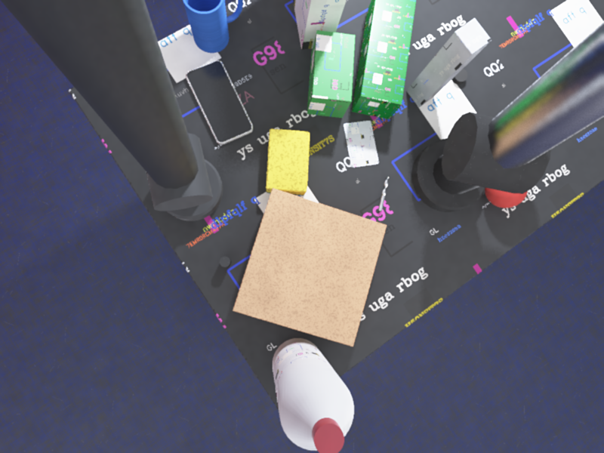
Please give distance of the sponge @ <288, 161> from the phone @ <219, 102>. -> Just about 17.1 centimeters.
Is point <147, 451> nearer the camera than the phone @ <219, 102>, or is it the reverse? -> Going with the phone @ <219, 102>.
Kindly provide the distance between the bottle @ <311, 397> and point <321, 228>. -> About 29.4 centimeters, straight-line.
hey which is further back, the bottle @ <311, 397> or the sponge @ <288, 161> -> The farther one is the sponge.
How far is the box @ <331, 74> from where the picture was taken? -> Estimated at 67.4 centimeters.
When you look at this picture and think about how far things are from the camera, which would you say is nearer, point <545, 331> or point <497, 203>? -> point <497, 203>
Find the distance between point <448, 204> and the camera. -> Point <448, 204> sits about 71.4 centimeters away.
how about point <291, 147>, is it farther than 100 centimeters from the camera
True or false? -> false
